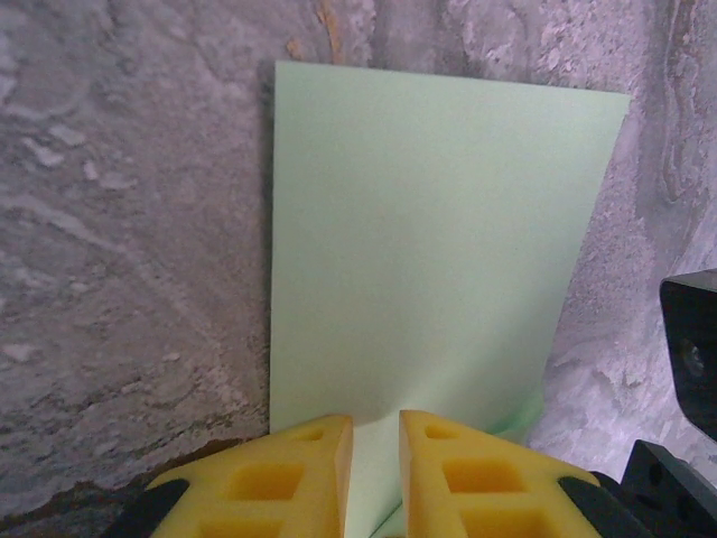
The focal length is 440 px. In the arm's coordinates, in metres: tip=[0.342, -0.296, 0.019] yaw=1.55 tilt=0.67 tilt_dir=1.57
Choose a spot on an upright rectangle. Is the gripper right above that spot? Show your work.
Upright rectangle: pixel (437, 235)
Where the gripper would land: (363, 428)
Offset right in the picture ≈ 0.016 m
Offset up in the picture ≈ 0.040 m
Picture right, in the arm's axes = (cos(yaw), sin(yaw)) = (cos(1.55), sin(1.55)) = (0.021, 1.000)
Picture up, in the arm's axes = (-sin(yaw), cos(yaw)) = (-1.000, 0.021)
Move = offset right × picture right + offset up × picture up = 0.016 × (0.021, 1.000) + 0.040 × (-1.000, 0.021) = (-0.040, 0.017) m
Goal = tip + move = (0.342, -0.296) + (-0.040, 0.017) = (0.302, -0.279) m
Distance to move = √((-0.040)² + 0.017²) = 0.043 m
Lined up (within 0.02 m)? 0.043 ≥ 0.02, so no
